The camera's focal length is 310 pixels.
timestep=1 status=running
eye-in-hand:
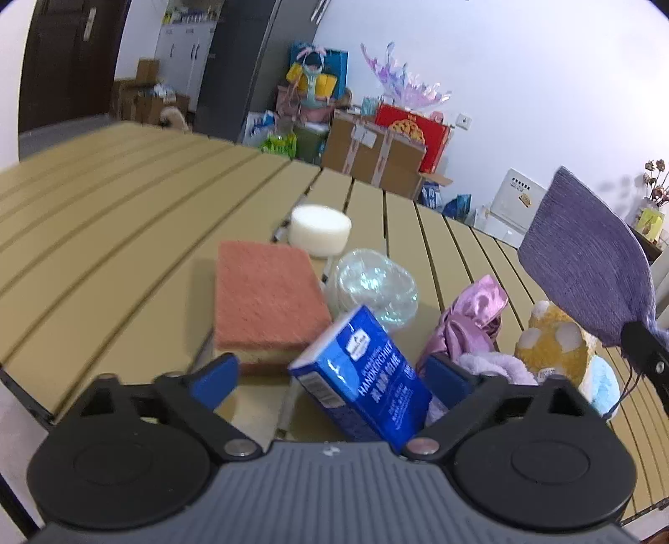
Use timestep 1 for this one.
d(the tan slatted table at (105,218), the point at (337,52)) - 1.97 m
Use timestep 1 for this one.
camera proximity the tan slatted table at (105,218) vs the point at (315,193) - the tan slatted table at (105,218)
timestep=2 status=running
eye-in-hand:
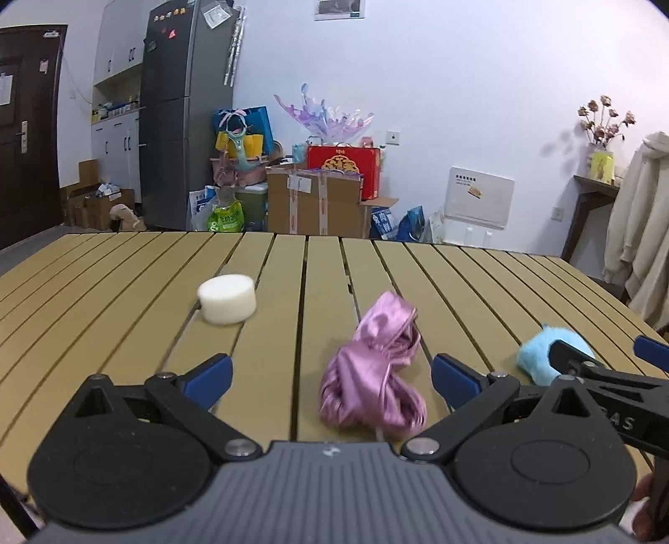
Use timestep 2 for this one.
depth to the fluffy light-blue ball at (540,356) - 0.23 m
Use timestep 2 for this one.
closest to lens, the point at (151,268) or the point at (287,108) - the point at (151,268)
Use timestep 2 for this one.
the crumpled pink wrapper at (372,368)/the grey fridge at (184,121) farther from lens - the grey fridge
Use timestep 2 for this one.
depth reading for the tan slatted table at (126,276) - 0.38 m
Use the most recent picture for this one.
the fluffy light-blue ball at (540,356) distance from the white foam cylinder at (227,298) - 0.31 m
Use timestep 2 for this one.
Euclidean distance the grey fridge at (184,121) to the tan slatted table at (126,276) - 1.78 m
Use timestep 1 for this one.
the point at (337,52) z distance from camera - 1.62 m
